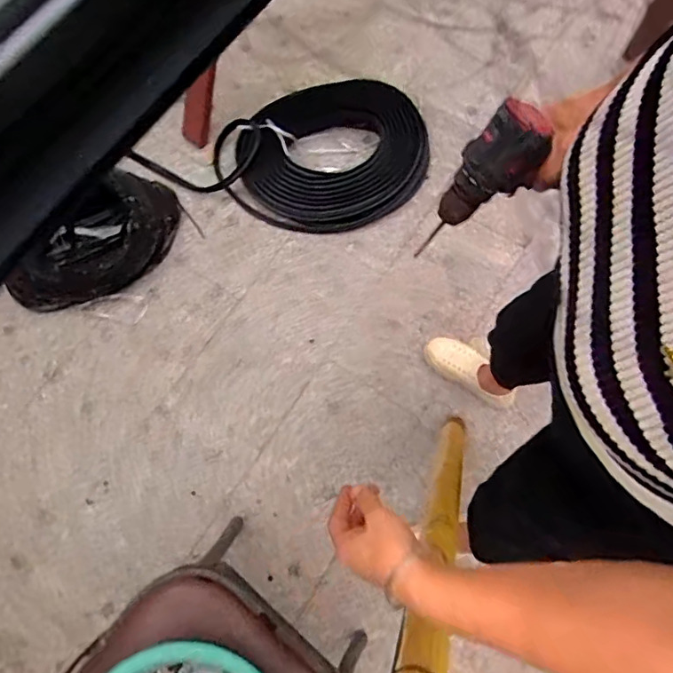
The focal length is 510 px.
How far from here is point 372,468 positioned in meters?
1.301

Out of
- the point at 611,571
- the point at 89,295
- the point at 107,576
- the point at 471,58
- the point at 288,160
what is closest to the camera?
the point at 611,571

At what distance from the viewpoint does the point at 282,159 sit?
154.0 centimetres

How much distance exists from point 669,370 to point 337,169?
4.628 ft

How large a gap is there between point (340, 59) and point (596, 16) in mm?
960

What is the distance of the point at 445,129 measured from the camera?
5.261ft

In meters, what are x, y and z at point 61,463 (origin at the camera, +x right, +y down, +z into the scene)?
(-0.702, 0.321, 1.314)

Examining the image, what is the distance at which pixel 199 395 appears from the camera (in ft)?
4.431

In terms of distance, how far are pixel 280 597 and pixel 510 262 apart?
105.9cm

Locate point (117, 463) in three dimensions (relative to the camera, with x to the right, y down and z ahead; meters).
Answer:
(-0.551, 0.319, 1.298)

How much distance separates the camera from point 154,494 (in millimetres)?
1280

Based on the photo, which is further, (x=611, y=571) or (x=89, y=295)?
(x=89, y=295)

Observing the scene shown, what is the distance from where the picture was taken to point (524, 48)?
1785 millimetres

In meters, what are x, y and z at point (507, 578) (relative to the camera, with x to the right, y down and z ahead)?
(0.126, 0.178, 0.391)

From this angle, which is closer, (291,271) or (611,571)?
(611,571)

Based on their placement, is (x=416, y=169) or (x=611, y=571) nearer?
(x=611, y=571)

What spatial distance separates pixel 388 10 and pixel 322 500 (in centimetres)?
163.1

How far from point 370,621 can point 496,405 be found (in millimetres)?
597

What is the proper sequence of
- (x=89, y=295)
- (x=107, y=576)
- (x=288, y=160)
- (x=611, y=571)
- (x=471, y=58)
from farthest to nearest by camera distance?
(x=471, y=58), (x=288, y=160), (x=89, y=295), (x=107, y=576), (x=611, y=571)

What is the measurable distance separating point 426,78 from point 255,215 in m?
0.760

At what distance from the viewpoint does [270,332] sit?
139.9 centimetres

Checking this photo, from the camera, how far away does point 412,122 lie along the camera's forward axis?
159.9 centimetres

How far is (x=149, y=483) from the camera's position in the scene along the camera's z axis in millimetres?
1286
